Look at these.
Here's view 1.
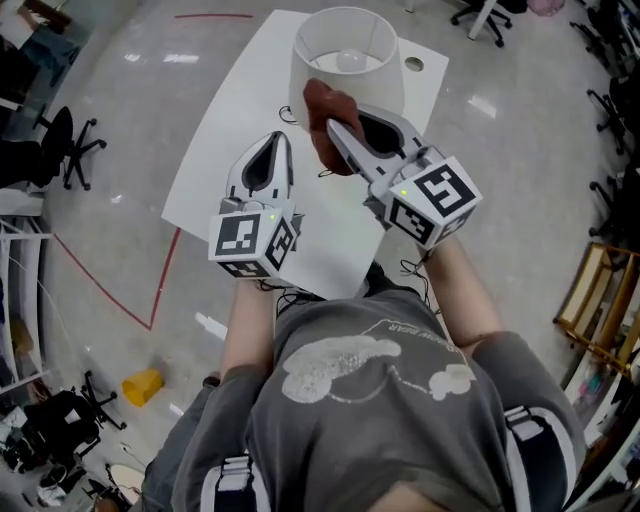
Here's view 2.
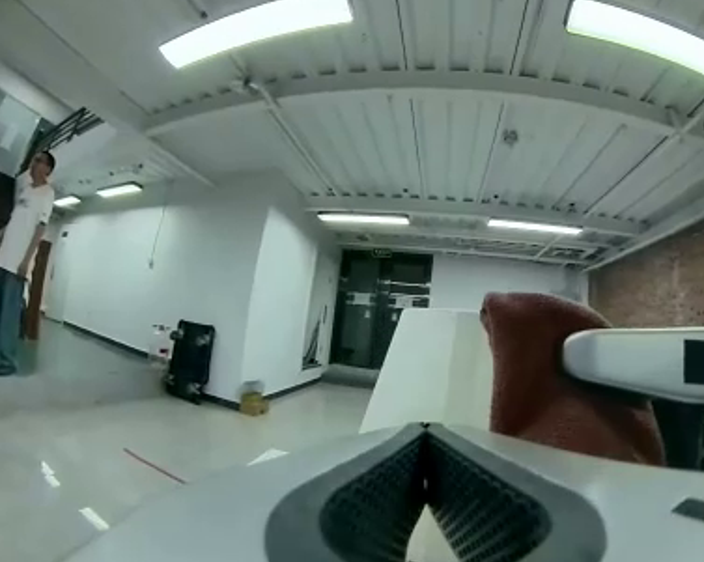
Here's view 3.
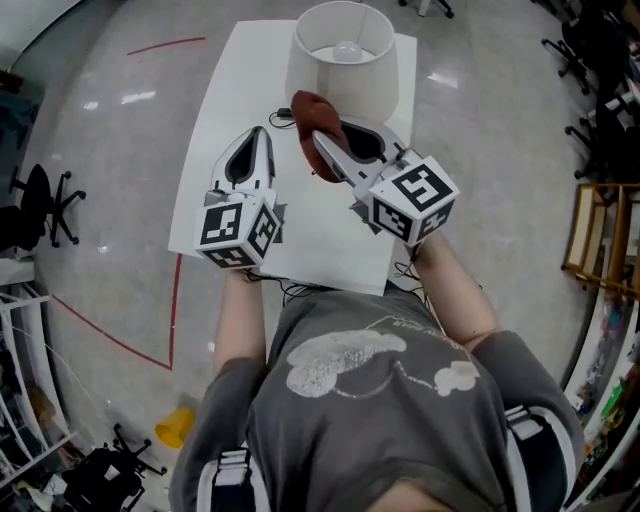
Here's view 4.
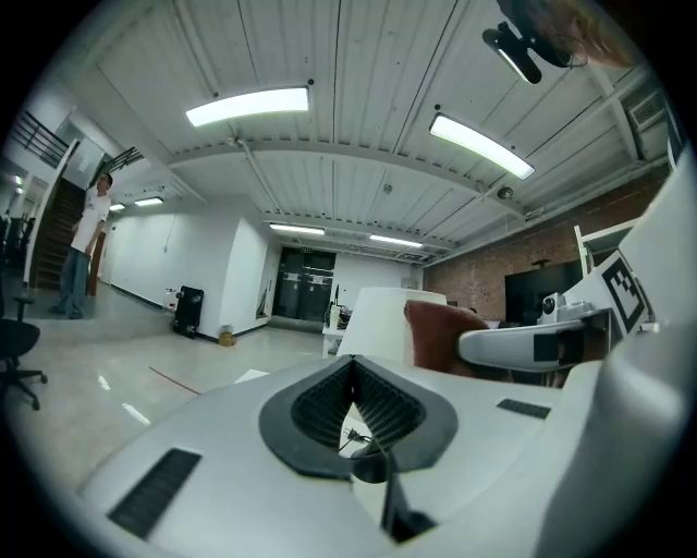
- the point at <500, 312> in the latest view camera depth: 2.33 metres
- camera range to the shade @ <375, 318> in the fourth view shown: 0.21 metres
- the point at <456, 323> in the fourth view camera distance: 0.12 metres
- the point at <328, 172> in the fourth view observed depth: 2.15 metres
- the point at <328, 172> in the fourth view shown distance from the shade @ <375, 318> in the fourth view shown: 2.53 metres
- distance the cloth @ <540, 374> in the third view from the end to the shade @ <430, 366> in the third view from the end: 0.08 metres
